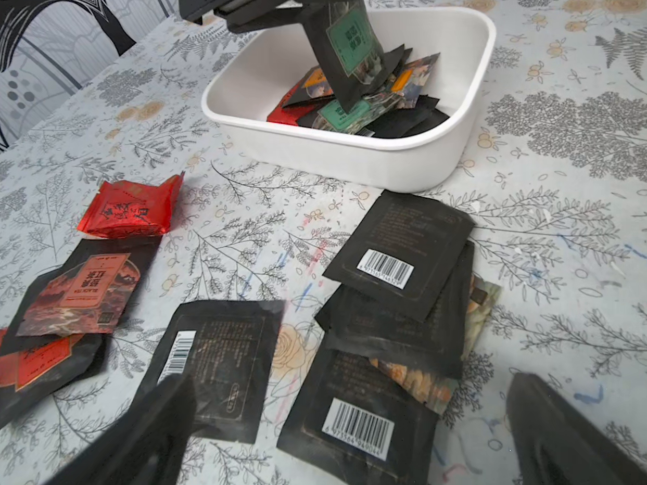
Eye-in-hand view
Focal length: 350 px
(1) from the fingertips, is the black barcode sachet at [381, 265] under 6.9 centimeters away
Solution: no
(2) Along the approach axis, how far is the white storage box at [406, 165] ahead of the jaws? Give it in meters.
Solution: The forward offset of the white storage box at [406, 165] from the gripper's fingertips along the gripper's pointing direction is 0.161 meters.
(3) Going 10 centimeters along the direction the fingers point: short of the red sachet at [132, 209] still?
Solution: yes
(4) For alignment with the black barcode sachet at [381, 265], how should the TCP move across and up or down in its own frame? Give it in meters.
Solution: Aligning the claw with the black barcode sachet at [381, 265] in the end effector's frame takes 0.019 meters right and 0.055 meters down.
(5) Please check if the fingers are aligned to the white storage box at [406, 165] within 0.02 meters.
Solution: no
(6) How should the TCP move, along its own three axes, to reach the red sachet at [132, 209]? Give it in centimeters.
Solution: Measured from the fingertips in the tool frame, the red sachet at [132, 209] lies 19.7 centimeters left, 6.4 centimeters down and 20.9 centimeters forward.
